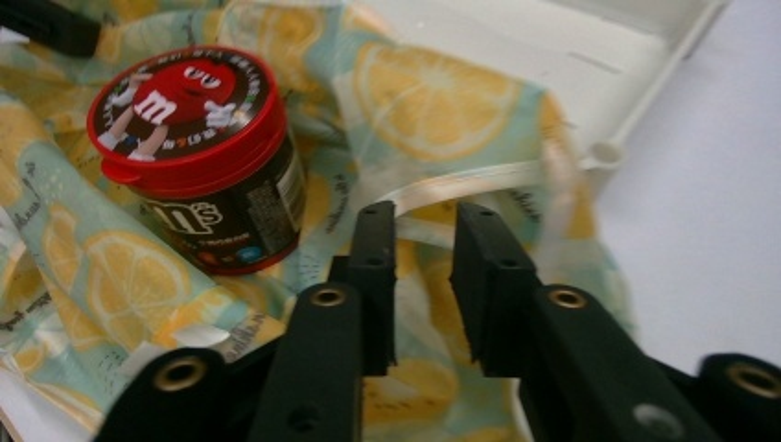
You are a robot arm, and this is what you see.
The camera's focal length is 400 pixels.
### Determine whether the red lid is narrower than 100 millimetres. Answer yes or no.
yes

### How far from the camera would you say the cloth is (mm)? Reply in plain English.
Its depth is about 146 millimetres.

